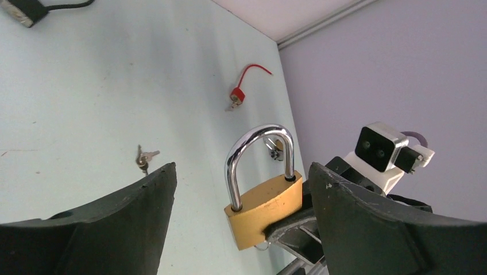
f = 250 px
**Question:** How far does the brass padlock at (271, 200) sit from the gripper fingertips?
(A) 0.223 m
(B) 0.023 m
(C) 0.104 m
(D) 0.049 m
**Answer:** D

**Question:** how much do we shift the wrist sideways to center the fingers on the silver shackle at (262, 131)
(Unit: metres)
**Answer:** right 0.013 m

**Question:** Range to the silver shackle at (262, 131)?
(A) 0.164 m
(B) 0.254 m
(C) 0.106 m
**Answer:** A

